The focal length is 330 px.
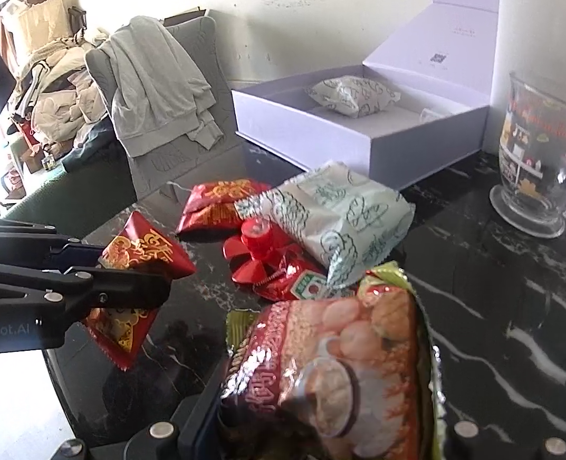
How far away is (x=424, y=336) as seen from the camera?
2.75 inches

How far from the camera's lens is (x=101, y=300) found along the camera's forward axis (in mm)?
127

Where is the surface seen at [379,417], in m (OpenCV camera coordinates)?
(0.020, 0.039, 0.058)

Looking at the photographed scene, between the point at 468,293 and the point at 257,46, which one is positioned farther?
the point at 257,46

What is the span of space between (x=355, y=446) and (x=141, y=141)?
2.931 feet

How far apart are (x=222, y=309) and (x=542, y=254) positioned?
0.240m

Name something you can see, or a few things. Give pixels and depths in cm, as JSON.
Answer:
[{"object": "bigger green-edged snack bag", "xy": [346, 380], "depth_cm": 6.4}]

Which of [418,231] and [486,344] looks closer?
[486,344]

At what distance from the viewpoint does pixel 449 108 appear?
1.190 feet

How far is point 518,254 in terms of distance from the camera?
19.6 centimetres

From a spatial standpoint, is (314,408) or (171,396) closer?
(314,408)

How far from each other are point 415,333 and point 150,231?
14.5cm

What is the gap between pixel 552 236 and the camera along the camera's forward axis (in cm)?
20.2

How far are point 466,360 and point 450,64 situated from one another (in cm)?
38.8

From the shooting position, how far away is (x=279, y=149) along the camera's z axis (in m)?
0.332

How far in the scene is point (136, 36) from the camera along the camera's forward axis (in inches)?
29.94

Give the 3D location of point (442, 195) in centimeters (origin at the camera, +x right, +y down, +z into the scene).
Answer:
(13.7, -3.3, 25.8)

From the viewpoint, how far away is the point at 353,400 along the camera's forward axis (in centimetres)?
6.2
